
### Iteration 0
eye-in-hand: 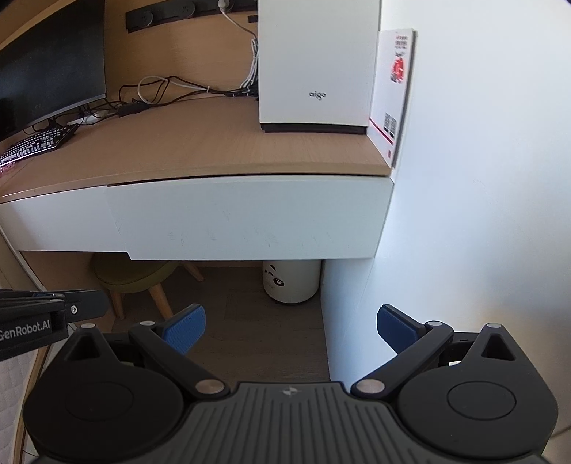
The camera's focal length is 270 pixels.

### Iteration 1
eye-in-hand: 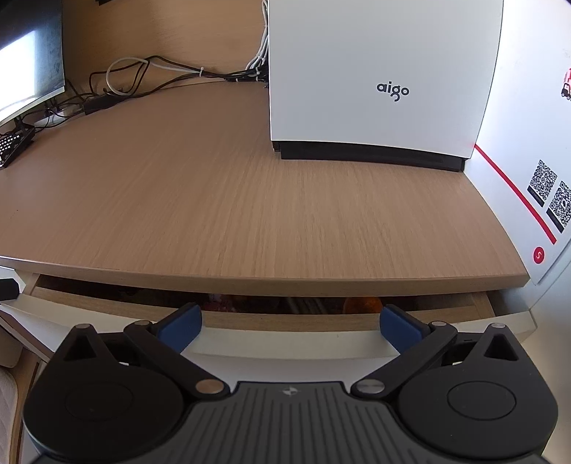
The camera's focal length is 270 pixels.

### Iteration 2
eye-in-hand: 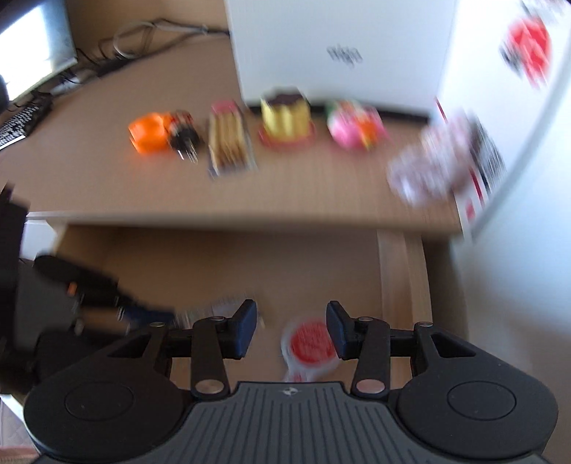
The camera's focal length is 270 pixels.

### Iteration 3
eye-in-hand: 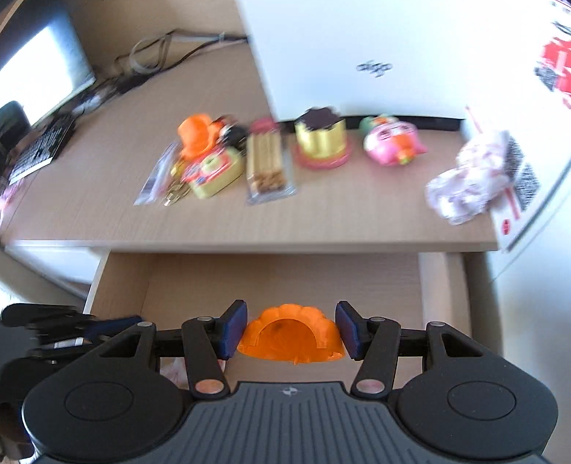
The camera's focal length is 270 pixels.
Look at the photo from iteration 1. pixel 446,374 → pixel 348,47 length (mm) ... 263
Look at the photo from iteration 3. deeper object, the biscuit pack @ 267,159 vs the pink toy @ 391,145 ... biscuit pack
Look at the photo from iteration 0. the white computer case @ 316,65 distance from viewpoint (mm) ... 456
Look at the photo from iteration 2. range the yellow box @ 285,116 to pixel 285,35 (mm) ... 89
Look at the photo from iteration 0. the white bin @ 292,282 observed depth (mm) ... 1051
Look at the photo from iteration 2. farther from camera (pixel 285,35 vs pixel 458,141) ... pixel 285,35
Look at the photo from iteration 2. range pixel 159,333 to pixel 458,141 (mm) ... 217
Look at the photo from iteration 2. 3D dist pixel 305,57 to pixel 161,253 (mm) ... 284
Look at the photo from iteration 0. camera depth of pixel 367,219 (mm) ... 483
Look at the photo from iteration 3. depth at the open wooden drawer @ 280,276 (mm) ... 371
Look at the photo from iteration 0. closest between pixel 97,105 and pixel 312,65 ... pixel 312,65
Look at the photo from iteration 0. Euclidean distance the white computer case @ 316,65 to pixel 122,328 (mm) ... 1226
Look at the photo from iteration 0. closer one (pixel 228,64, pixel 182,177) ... pixel 182,177
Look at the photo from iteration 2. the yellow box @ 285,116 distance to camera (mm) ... 250
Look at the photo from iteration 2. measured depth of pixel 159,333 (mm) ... 80
